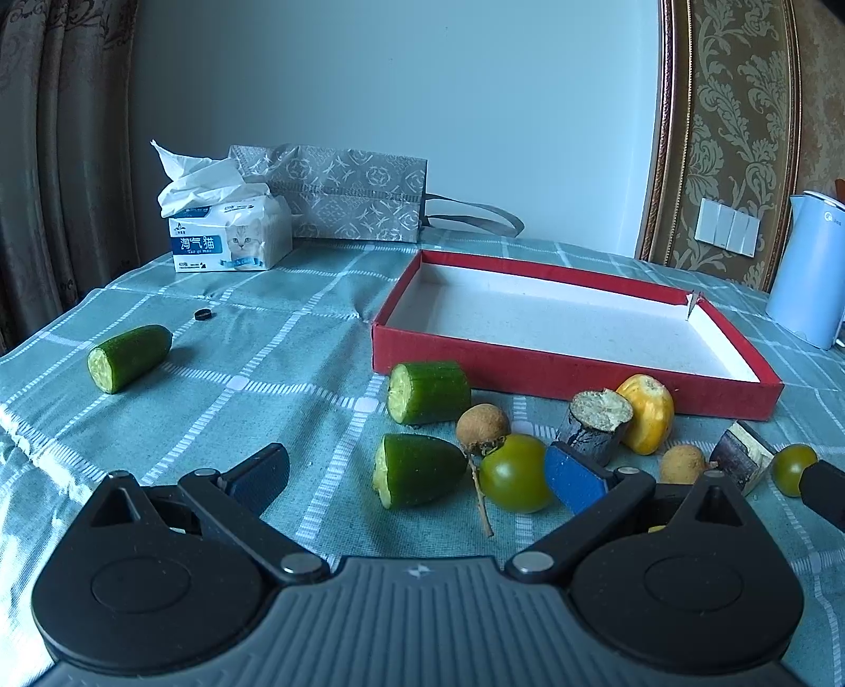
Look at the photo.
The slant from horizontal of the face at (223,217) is 50°.
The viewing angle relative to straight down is 61°.
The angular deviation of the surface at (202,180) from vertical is 9°.
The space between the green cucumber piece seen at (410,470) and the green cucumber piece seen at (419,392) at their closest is 0.04 m.
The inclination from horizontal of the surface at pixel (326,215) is 58°.
